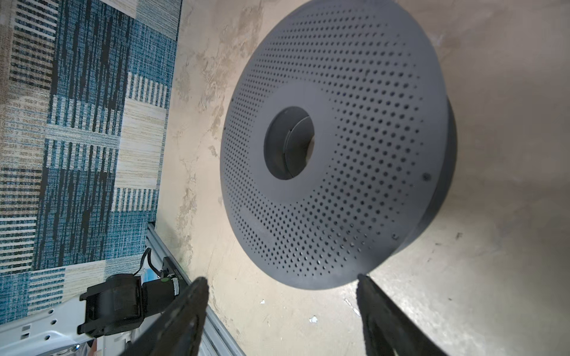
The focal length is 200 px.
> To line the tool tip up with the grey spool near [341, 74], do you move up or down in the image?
Up.
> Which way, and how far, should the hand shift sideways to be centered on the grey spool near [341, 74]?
39 millimeters right.
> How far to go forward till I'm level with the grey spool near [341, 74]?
77 millimeters.
